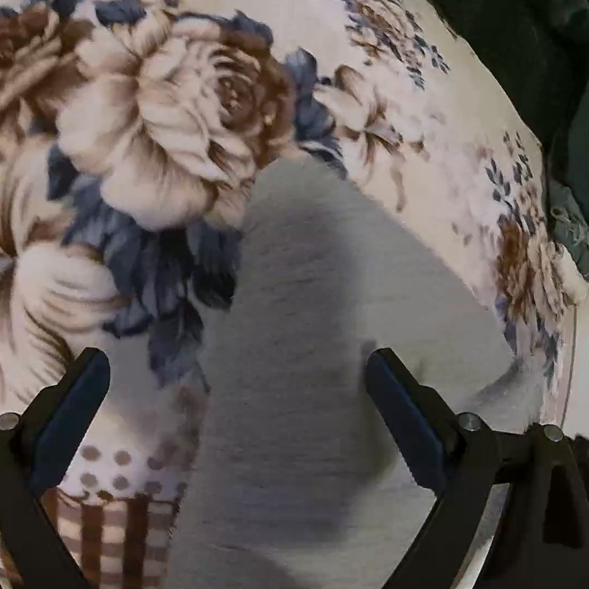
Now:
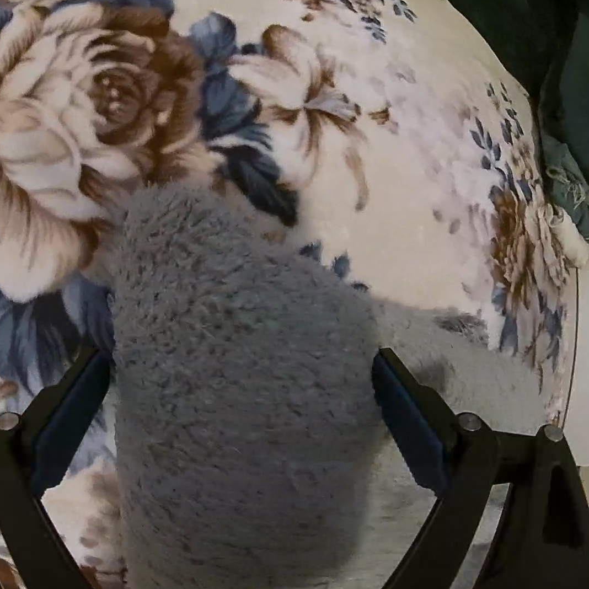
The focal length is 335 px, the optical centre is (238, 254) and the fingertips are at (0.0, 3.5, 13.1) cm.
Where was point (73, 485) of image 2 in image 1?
[158, 397]
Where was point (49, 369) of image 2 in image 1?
[164, 289]
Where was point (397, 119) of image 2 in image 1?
[429, 150]
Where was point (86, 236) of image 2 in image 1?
[211, 191]
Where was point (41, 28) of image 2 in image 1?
[171, 30]
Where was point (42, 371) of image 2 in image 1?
[157, 289]
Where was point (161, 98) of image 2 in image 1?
[267, 105]
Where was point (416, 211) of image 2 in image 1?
[439, 221]
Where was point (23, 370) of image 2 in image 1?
[140, 287]
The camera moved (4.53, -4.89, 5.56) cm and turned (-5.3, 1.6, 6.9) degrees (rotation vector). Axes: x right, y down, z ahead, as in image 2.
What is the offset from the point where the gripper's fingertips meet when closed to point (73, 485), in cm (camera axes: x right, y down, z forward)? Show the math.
Match in image 1: (158, 397)
Lens distortion: too large to triangulate
Depth by eye ≈ 12.7 cm
Right of the camera ≈ -8.5 cm
Down from the camera ≈ 11.9 cm
Offset = (right, down, depth) - fingertips = (-8.5, 11.9, 12.7) - (0.0, 3.5, 13.1) = (-8.5, 8.4, -0.4) cm
Would closing now pinch that exact spot? no
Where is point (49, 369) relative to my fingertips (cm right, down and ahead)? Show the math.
Match in image 1: (164, 289)
Lens distortion: too large to triangulate
Depth by eye ≈ 13.9 cm
Right of the camera ≈ -9.3 cm
Down from the camera ≈ 5.7 cm
Offset = (right, down, depth) - fingertips = (-9.3, 5.7, 13.9) - (0.0, 3.5, 13.1) = (-9.3, 2.2, 0.8) cm
Would closing now pinch that exact spot? no
